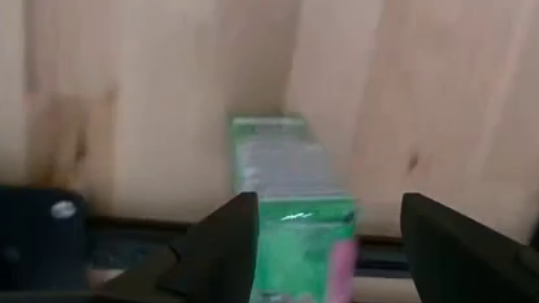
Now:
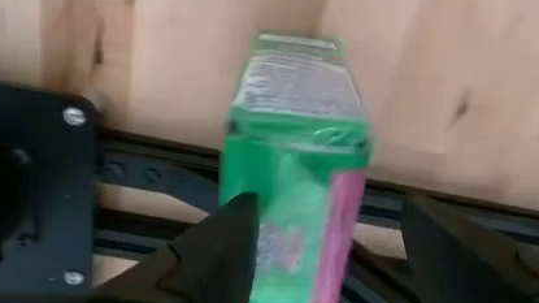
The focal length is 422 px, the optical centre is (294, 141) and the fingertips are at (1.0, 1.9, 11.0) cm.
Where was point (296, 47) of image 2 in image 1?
[270, 129]
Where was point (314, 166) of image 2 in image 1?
[308, 241]
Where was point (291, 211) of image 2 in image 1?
[298, 281]
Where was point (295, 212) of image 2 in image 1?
[301, 282]
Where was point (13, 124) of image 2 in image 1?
[2, 224]
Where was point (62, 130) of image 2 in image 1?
[52, 224]
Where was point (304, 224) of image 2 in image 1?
[310, 291]
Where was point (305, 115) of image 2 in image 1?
[295, 198]
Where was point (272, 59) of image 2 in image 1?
[256, 146]
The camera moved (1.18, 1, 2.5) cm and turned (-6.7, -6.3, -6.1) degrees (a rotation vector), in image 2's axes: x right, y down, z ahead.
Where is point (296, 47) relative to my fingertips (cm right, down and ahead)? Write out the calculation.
In image 1: (270, 129)
Lens distortion: small
Without the rotation = (270, 129) rotated by (6.7, 6.3, 6.1) degrees = (320, 79)
Shift in y = 79 - 47 = 32 px
Pixels from centre = 79 - 141 = -62 px
Depth = (focal length × move down - pixels from centre × move ahead) / shift = (422 × 1 - (-62) × 2.5) / 32 = (422 - (-155)) / 32 = 577 / 32 = 18.0 cm
Right of the camera = (x - centre x) × depth / focal length = (296 - 294) × 18.0 / 422 = 0.1 cm
Down from the camera = (y - centre y) × depth / focal length = (47 - 141) × 18.0 / 422 = -4.0 cm
From the fingertips = (right, down, depth) - fingertips = (0.1, -4.0, 18.0) - (1.0, 1.9, 11.0) = (-0.9, -5.9, 7.0) cm
Between the fingers? no
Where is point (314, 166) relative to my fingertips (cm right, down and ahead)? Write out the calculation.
In image 1: (308, 241)
Lens distortion: small
Without the rotation = (308, 241) rotated by (6.7, 6.3, 6.1) degrees = (346, 194)
Shift in x = 346 - 314 = 32 px
Pixels from centre = 346 - 294 = 52 px
Depth = (focal length × move right - pixels from centre × move ahead) / shift = (422 × 1.18 - 52 × 2.5) / 32 = (497.96 - 130) / 32 = 367.96 / 32 = 11.5 cm
Right of the camera = (x - centre x) × depth / focal length = (314 - 294) × 11.5 / 422 = 0.5 cm
Down from the camera = (y - centre y) × depth / focal length = (166 - 141) × 11.5 / 422 = 0.7 cm
From the fingertips = (right, down, depth) - fingertips = (0.5, 0.7, 11.5) - (1.0, 1.9, 11.0) = (-0.5, -1.2, 0.5) cm
Between the fingers? maybe
